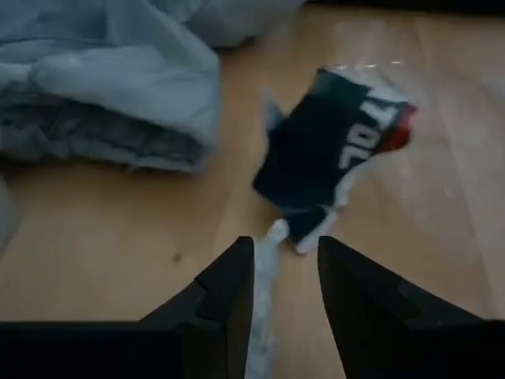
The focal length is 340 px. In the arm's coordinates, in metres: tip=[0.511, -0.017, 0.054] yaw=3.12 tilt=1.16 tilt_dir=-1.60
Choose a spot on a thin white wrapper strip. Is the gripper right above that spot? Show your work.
Thin white wrapper strip: pixel (265, 300)
Spot straight below the gripper: (280, 322)
Gap right in the image: about -0.007 m
Gap up in the image: about 0.004 m
Image right, in the arm's axes = (cos(yaw), sin(yaw)) = (cos(3.12), sin(3.12)) = (-1.000, 0.022)
Image up, in the arm's axes = (-sin(yaw), cos(yaw)) = (-0.022, -1.000)
Move = gap right * image right + gap up * image up = -0.007 * (-1.000, 0.022) + 0.004 * (-0.022, -1.000) = (0.007, -0.004) m
Goal = tip + move = (0.511, -0.017) + (0.007, -0.004) = (0.518, -0.021) m
Length of the move = sqrt(0.007^2 + (-0.004)^2) = 0.008 m
Lined up (within 0.02 m)? 0.008 < 0.02, so yes
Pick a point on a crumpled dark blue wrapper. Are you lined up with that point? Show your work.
Crumpled dark blue wrapper: pixel (329, 147)
Spot straight below the gripper: (280, 322)
Gap right in the image: about 0.025 m
Gap up in the image: about 0.075 m
Image right, in the arm's axes = (cos(yaw), sin(yaw)) = (cos(3.12), sin(3.12)) = (-1.000, 0.022)
Image up, in the arm's axes = (-sin(yaw), cos(yaw)) = (-0.022, -1.000)
Move = gap right * image right + gap up * image up = 0.025 * (-1.000, 0.022) + 0.075 * (-0.022, -1.000) = (-0.027, -0.074) m
Goal = tip + move = (0.511, -0.017) + (-0.027, -0.074) = (0.484, -0.091) m
Length of the move = sqrt((-0.027)^2 + (-0.074)^2) = 0.079 m
Lined up (within 0.02 m)? 0.079 >= 0.02, so no
